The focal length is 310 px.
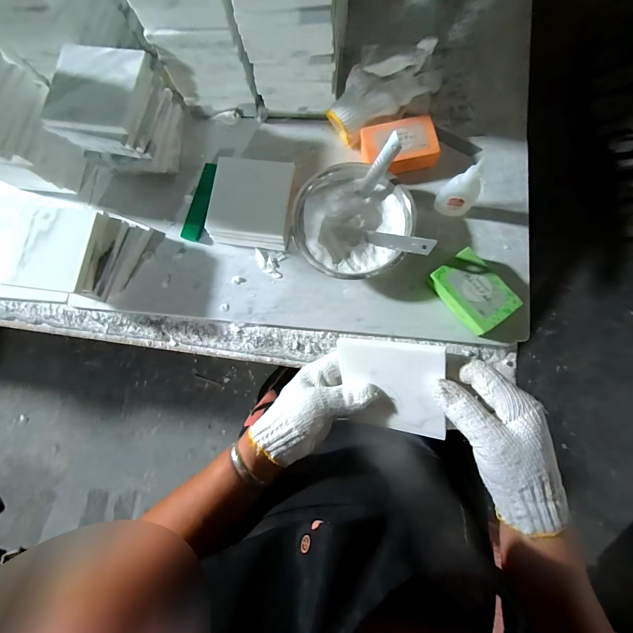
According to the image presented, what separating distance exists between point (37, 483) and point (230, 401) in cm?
76.6

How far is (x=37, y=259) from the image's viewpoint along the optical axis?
356 millimetres

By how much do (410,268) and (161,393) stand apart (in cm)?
113.0

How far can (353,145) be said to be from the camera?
16.79 inches

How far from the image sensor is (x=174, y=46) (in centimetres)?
35.2

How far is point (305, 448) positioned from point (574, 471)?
1.271m

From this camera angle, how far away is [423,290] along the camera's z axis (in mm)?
399

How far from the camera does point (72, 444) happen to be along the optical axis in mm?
1159

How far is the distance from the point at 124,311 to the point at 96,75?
0.895 ft

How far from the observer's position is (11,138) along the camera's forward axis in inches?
13.45

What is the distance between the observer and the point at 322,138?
438 millimetres

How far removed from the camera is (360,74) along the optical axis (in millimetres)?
405

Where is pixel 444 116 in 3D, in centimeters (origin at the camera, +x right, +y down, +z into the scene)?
(18.4, -28.9, 44.3)

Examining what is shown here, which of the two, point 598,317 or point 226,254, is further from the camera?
point 598,317

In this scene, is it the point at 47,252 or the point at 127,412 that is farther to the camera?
the point at 127,412

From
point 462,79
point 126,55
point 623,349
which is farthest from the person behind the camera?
point 623,349

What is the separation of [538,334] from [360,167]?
1100 millimetres

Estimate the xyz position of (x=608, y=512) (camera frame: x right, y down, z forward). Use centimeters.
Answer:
(98.3, 66.1, 103.5)

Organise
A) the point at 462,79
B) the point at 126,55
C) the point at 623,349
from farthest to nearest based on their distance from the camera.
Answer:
the point at 623,349
the point at 462,79
the point at 126,55

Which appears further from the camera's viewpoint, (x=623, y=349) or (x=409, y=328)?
(x=623, y=349)

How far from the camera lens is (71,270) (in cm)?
35.7

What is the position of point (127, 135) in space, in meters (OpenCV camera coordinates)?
(-0.213, -0.204, 0.347)

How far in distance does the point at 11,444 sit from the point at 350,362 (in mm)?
1517
